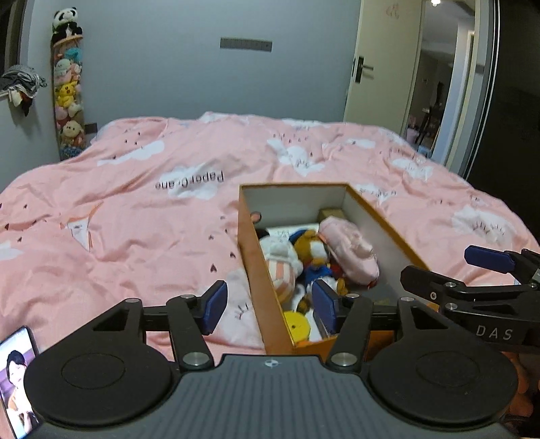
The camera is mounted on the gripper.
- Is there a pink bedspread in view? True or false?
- True
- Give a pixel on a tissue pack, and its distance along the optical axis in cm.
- Not visible
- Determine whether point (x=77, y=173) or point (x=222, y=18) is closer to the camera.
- Point (x=77, y=173)
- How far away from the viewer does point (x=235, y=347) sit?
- 28.3 cm
